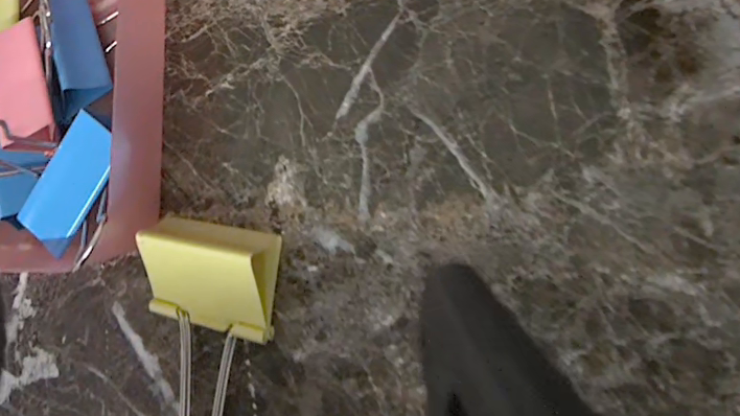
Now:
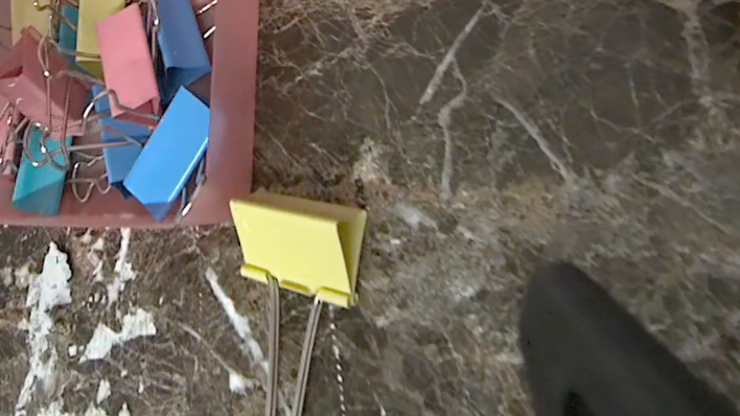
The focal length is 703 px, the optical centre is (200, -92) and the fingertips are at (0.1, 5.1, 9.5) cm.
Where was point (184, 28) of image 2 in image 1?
[83, 43]
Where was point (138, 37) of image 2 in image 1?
[31, 56]
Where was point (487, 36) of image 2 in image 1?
[404, 45]
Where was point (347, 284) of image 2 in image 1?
[262, 317]
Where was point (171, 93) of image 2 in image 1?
[69, 116]
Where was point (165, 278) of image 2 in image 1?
[68, 314]
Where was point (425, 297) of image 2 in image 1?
[344, 327]
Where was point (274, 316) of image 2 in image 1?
[185, 353]
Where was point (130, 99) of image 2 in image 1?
[21, 127]
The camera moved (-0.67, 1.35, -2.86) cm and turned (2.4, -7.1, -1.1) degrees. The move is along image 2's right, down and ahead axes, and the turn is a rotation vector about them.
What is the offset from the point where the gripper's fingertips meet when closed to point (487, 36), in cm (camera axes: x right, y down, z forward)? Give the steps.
In image 1: (404, 45)
Lens distortion: small
With the camera's turn undone = (404, 45) rotated by (-2.4, 7.1, 1.1) degrees = (502, 88)
Disparity in y = 88 - 36 = 52 px
Pixels from centre = 88 - (-92) = 180 px
Depth = (focal length × move down - pixels from centre × move ahead) / disparity = (703 × 1.35 - 180 × (-2.86)) / 52 = (949.05 - (-514.8)) / 52 = 1463.85 / 52 = 28.2 cm
Right of the camera ≈ 11.5 cm
Down from the camera ≈ 4.7 cm
Offset = (right, down, depth) - fingertips = (11.5, 4.7, 28.2) - (0.1, 5.1, 9.5) = (11.4, -0.4, 18.7) cm
Between the fingers? no
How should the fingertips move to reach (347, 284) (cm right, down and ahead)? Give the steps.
In image 1: (262, 317)
Lens distortion: small
With the camera's turn undone = (262, 317) rotated by (-2.4, 7.1, 1.1) degrees = (345, 368)
Disparity in y = 368 - 284 = 84 px
Pixels from centre = 368 - (-92) = 460 px
Depth = (focal length × move down - pixels from centre × move ahead) / disparity = (703 × 1.35 - 460 × (-2.86)) / 84 = (949.05 - (-1315.6)) / 84 = 2264.65 / 84 = 27.0 cm
Right of the camera ≈ 5.7 cm
Down from the camera ≈ 13.5 cm
Offset = (right, down, depth) - fingertips = (5.7, 13.5, 27.0) - (0.1, 5.1, 9.5) = (5.6, 8.4, 17.5) cm
Between the fingers? no
